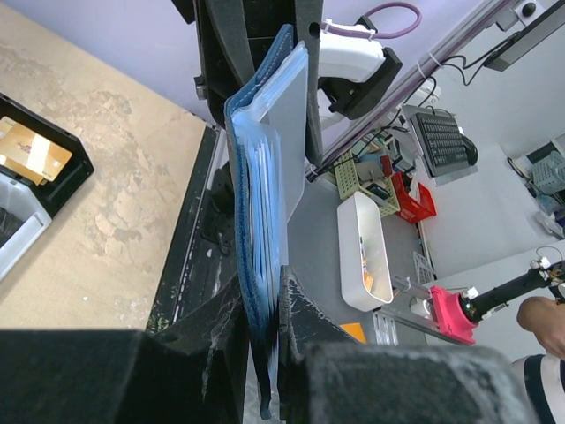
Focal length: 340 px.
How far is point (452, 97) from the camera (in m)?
2.47
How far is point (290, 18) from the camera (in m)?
0.20
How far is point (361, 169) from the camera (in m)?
1.09
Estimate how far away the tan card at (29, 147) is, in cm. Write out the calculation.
True span ≈ 5.2 cm
Endpoints: (20, 164), (37, 134)
Span in the image = sqrt((37 - 20)^2 + (164 - 134)^2) = 34 px
Distance = focal length * true span / span in the image = 340 * 5.2 / 34 = 52.0 cm
